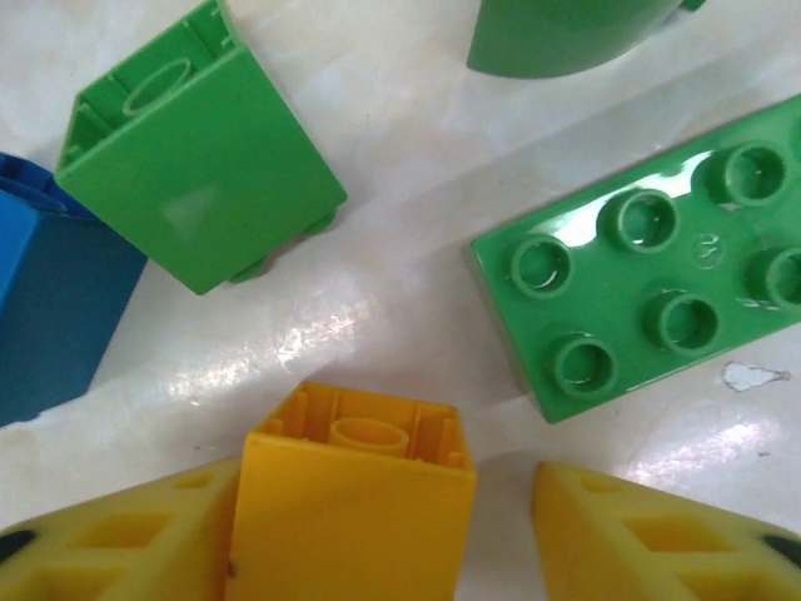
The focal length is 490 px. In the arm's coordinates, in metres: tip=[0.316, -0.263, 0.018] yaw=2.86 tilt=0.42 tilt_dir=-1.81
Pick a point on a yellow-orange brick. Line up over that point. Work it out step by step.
Yellow-orange brick: pixel (357, 520)
Where the gripper would land: (396, 484)
Gap right in the image: about -0.004 m
Gap up in the image: about 0.007 m (measured parallel to the ground, though from here the point appears below the landing spot)
Image right, in the arm's axes = (cos(yaw), sin(yaw)) = (cos(2.86), sin(2.86)) = (-0.961, 0.278)
Image up, in the arm's axes = (-sin(yaw), cos(yaw)) = (-0.278, -0.961)
Move = gap right * image right + gap up * image up = -0.004 * (-0.961, 0.278) + 0.007 * (-0.278, -0.961) = (0.002, -0.008) m
Goal = tip + move = (0.316, -0.263) + (0.002, -0.008) = (0.318, -0.271) m
Distance to move = sqrt(0.002^2 + (-0.008)^2) = 0.008 m
Lined up before moving (within 0.02 m)? 0.008 < 0.02, so yes
